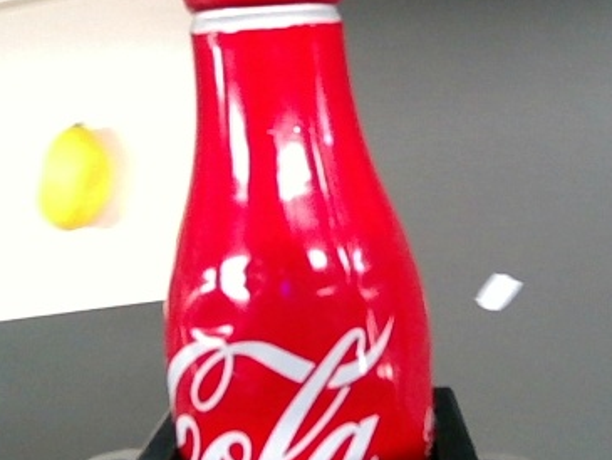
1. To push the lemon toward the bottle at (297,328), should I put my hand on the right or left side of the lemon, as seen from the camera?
left
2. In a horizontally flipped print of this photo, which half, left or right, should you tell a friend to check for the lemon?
right
